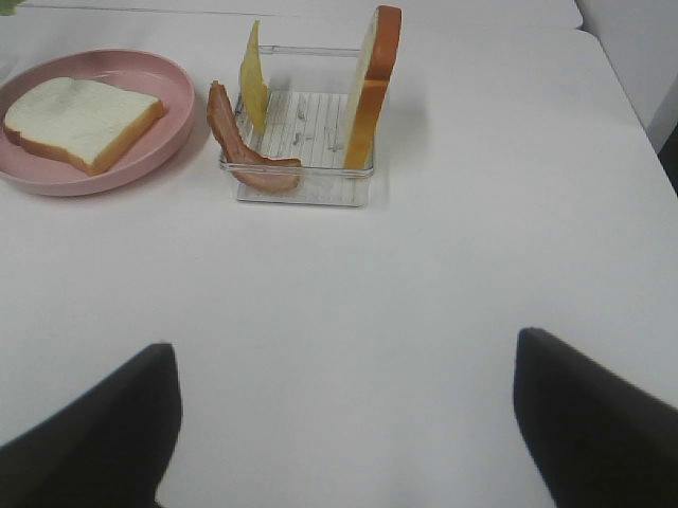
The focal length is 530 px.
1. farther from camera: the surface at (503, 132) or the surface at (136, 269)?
It's the surface at (503, 132).
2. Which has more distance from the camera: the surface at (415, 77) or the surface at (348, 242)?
It would be the surface at (415, 77).
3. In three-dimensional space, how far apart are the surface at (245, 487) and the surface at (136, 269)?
19.8 centimetres
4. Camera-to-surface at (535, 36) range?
The camera is 66.7 centimetres from the surface at (535, 36).
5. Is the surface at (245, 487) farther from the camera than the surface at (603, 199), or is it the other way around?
It's the surface at (603, 199).
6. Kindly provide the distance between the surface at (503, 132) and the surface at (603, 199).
My estimate is 11.9 centimetres.
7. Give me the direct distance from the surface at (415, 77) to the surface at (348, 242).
They're about 25.8 centimetres apart.
